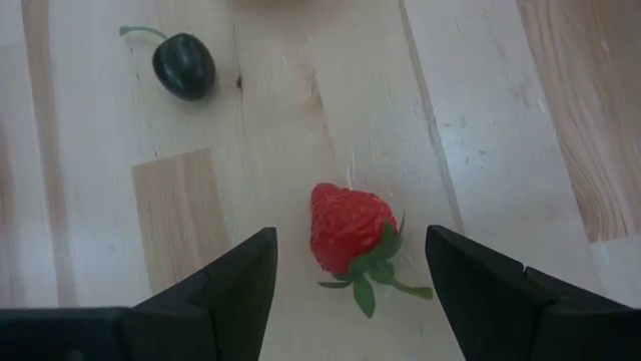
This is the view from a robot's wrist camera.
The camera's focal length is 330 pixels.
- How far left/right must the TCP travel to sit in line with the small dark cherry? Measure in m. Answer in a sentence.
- I'd say 0.064 metres to the left.
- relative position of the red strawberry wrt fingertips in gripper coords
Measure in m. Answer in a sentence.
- You'd move 0.003 metres to the left, 0.005 metres up and 0.004 metres back.
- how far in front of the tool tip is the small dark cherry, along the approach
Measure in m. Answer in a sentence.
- That'd be 0.039 metres.
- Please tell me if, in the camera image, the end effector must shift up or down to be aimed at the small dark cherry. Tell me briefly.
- Up from the camera's view.
